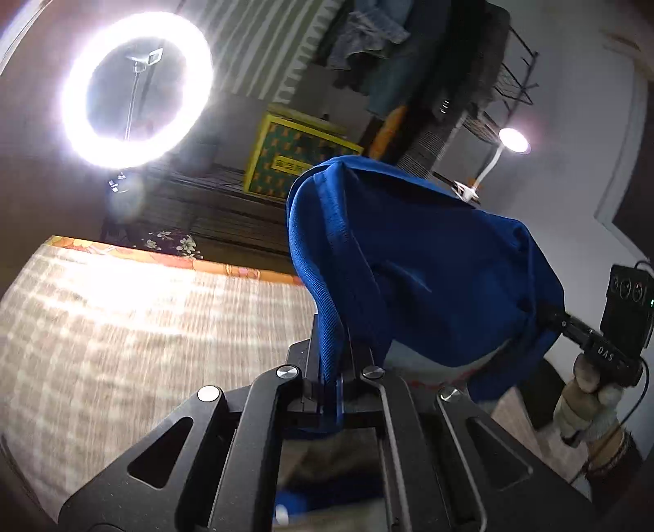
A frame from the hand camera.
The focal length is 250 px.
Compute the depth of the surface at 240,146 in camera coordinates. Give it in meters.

Approximately 0.748 meters.

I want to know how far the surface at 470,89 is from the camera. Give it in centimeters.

The camera is 49.2 centimeters from the surface at 470,89.

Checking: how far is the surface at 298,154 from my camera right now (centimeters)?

Looks like 71.3 centimeters.

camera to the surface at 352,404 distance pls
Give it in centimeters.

About 6.8 centimeters.

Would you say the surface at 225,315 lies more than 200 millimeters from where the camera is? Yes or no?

Yes

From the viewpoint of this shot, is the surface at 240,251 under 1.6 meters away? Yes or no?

Yes

